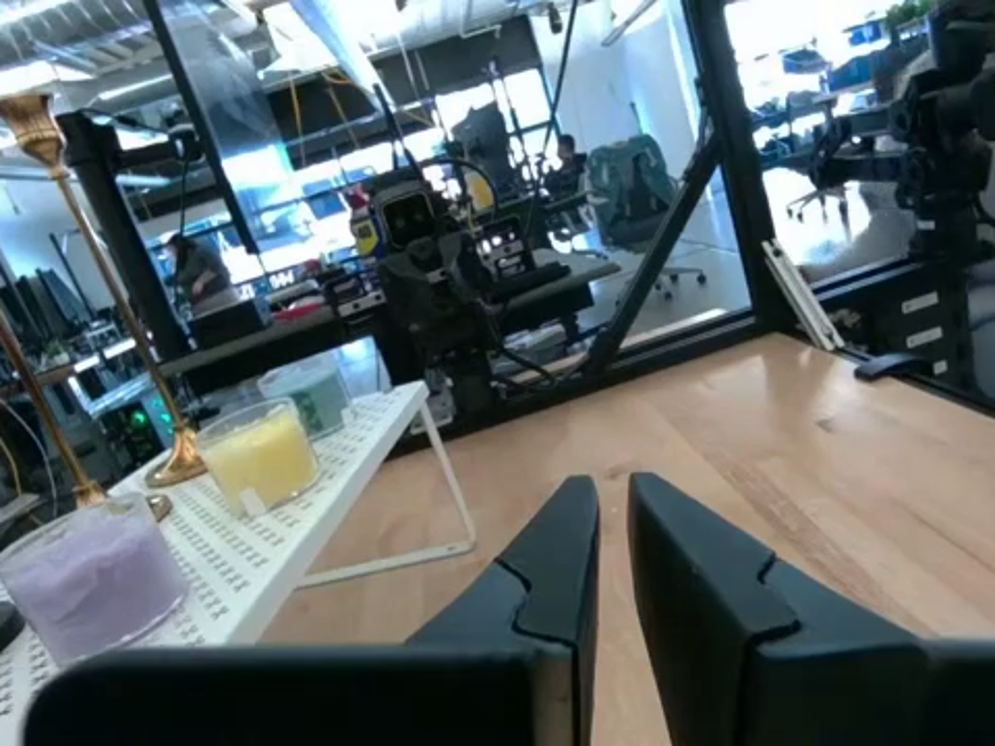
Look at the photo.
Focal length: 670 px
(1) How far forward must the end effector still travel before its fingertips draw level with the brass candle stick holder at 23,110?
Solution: 31.6 centimeters.
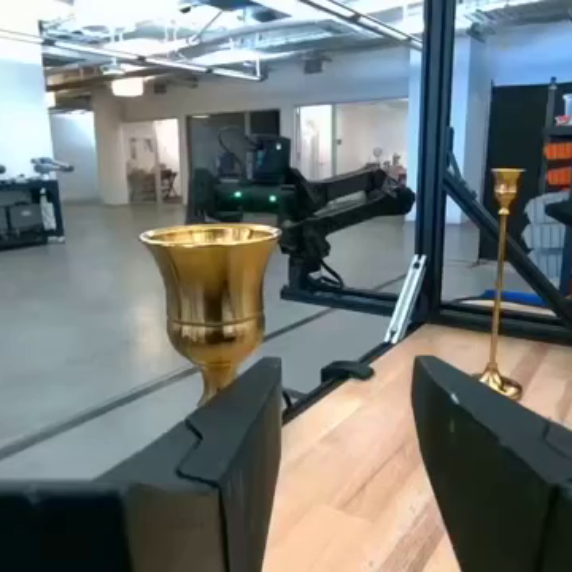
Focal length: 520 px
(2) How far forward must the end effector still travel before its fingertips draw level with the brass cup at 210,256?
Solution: 1.4 centimeters.
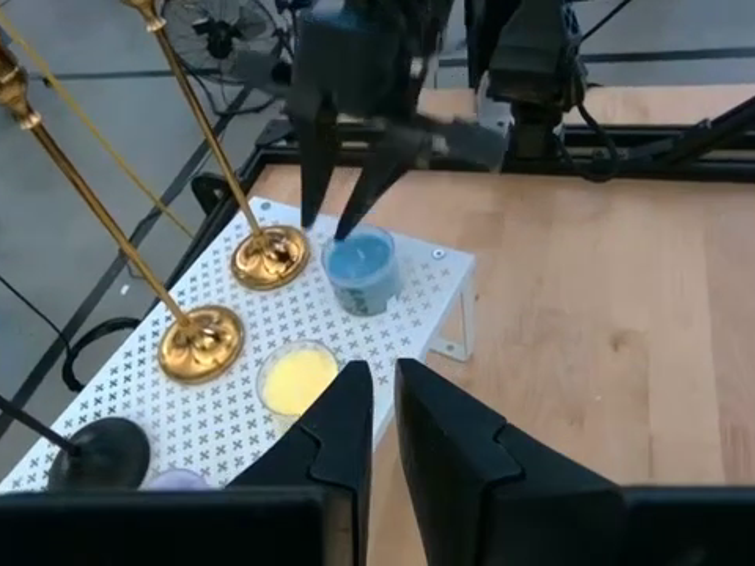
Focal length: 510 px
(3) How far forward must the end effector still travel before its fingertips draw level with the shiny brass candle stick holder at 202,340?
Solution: 23.7 centimeters.
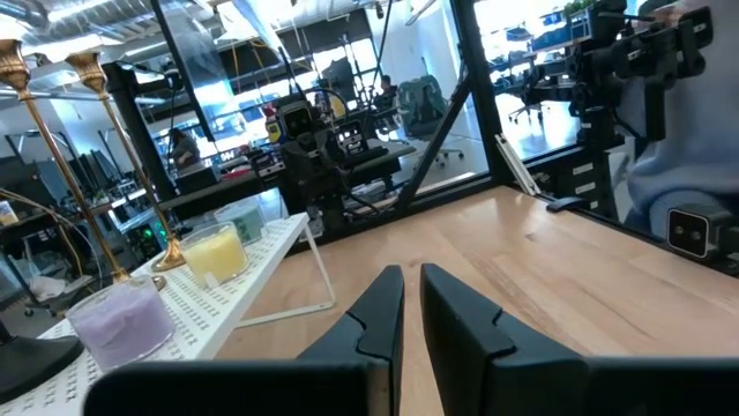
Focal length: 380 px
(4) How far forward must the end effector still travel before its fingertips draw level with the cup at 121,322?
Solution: 9.7 centimeters.
